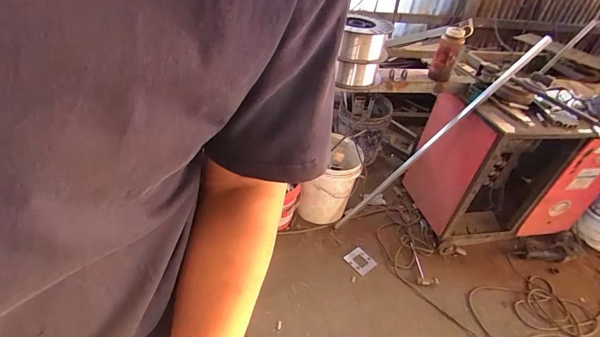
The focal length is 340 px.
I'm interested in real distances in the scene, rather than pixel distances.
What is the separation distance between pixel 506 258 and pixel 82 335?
1725 mm

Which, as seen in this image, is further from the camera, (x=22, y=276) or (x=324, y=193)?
(x=324, y=193)

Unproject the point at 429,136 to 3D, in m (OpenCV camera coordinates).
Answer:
(0.587, -0.147, 1.548)

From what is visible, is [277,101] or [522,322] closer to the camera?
[277,101]

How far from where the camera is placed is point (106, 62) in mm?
154

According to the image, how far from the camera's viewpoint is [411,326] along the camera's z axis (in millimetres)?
1311

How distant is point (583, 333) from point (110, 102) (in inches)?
71.34

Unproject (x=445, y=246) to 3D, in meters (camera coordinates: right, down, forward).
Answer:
(0.673, 0.358, 1.573)

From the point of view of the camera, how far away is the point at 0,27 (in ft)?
0.436

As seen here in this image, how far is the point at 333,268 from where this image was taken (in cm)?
148.1

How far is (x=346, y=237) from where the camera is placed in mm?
1601

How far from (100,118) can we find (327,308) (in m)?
1.314

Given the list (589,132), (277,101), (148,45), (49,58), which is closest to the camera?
(49,58)

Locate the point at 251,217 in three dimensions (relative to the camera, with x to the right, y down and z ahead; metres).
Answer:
(-0.047, 0.048, 0.331)

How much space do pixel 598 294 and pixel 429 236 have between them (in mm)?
788

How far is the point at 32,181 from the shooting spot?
154 millimetres

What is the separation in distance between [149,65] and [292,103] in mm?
124

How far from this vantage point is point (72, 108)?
153mm

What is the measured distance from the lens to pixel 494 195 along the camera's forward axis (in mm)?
1735

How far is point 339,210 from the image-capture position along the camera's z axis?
1613mm

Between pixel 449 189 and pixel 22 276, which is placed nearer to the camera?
pixel 22 276

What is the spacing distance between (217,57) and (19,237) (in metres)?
0.133

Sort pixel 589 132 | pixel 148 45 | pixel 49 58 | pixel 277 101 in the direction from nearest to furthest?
pixel 49 58 → pixel 148 45 → pixel 277 101 → pixel 589 132
